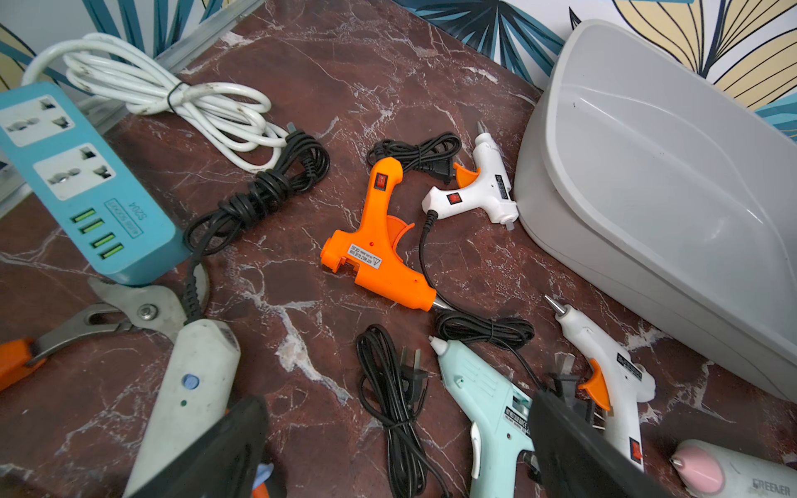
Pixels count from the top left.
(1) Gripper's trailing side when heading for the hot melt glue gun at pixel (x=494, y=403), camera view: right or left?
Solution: Left
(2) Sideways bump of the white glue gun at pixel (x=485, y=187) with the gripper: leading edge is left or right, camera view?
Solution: Right
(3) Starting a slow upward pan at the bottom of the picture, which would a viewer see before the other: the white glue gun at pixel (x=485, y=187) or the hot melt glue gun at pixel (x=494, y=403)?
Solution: The hot melt glue gun
